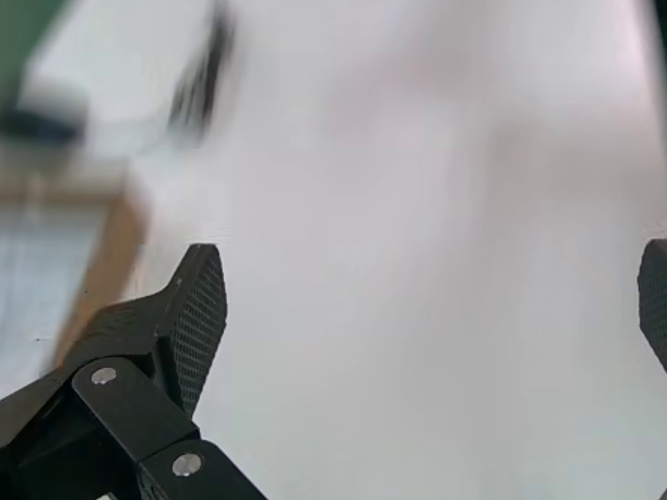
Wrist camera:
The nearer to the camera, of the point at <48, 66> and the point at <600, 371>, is the point at <600, 371>.
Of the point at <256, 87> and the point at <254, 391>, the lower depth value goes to the point at <254, 391>.
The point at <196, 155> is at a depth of 55.4 centimeters.
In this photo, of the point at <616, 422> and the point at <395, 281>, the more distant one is the point at <395, 281>.
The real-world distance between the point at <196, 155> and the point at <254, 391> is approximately 21.5 centimeters.
